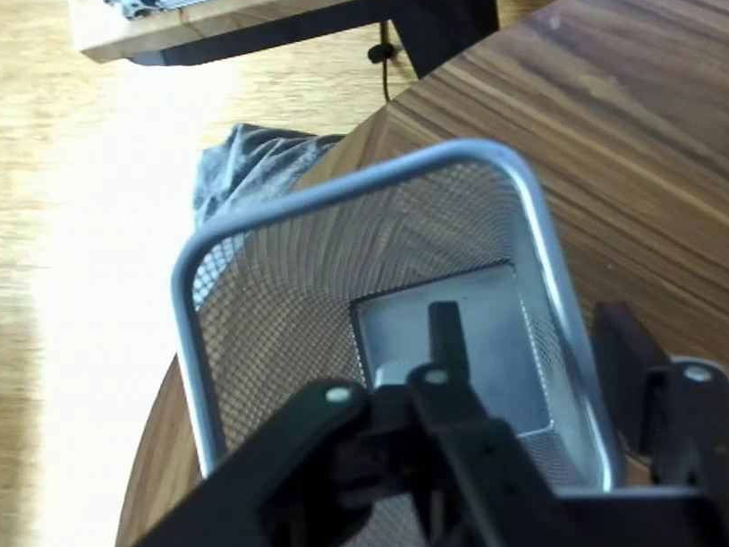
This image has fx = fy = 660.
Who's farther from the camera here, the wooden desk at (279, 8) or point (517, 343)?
wooden desk at (279, 8)
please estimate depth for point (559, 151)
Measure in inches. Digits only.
10
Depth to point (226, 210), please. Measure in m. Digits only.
0.87
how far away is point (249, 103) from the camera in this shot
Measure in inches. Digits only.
54
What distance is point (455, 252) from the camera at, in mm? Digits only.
263
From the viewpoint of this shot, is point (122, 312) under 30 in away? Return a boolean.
false
